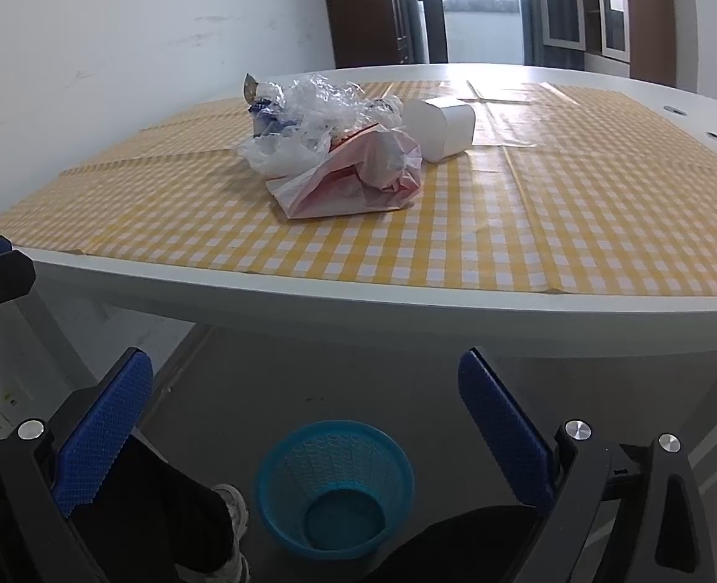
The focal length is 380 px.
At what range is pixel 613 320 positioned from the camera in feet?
0.622

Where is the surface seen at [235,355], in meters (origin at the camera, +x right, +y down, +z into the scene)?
(-0.389, 0.213, 1.177)

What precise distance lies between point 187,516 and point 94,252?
17.55 inches

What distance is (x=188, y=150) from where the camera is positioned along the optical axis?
529 millimetres

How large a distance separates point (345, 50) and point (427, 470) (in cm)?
247.0

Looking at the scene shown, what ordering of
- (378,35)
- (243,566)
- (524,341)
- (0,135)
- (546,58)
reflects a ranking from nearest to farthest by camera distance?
1. (524,341)
2. (0,135)
3. (243,566)
4. (378,35)
5. (546,58)

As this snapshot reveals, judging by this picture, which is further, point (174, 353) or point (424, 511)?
point (174, 353)

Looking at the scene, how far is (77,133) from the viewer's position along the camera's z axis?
25.22 inches

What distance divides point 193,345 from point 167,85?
83.9cm

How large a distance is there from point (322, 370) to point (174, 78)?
3.254 feet

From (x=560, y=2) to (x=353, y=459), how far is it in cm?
351.0

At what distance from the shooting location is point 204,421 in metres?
0.975

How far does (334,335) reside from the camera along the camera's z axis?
241mm

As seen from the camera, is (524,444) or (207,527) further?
(207,527)

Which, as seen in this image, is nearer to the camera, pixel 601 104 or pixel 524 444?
pixel 524 444

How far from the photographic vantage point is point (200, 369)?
1129 mm

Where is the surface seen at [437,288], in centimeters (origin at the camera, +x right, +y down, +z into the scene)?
(4.7, -0.1, 22.1)

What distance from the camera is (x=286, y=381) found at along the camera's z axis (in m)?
1.087

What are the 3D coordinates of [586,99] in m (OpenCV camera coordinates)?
(0.493, -0.374, 0.619)

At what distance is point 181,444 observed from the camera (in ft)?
2.983

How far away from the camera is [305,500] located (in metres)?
0.769

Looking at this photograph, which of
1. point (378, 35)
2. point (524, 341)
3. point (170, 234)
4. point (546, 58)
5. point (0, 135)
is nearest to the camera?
point (524, 341)

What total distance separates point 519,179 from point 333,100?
194 millimetres
